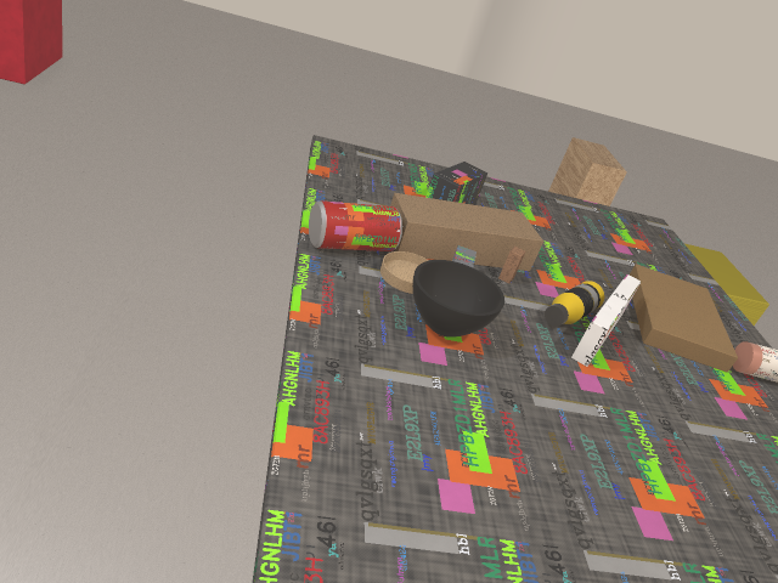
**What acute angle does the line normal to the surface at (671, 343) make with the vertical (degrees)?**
Approx. 89 degrees

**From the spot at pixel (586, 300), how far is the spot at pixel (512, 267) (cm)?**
Approx. 11.8 centimetres

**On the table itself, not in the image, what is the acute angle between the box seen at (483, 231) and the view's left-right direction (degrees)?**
Approx. 12 degrees

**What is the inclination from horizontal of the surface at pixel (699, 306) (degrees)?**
Approx. 0 degrees

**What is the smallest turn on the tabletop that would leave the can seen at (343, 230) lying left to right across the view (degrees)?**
Approx. 20 degrees

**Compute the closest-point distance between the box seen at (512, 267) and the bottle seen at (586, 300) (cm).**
Approx. 7.5 centimetres

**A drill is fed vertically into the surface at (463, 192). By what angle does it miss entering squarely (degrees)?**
Approx. 89 degrees

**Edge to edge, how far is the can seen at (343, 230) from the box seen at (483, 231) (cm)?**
Approx. 0.8 centimetres

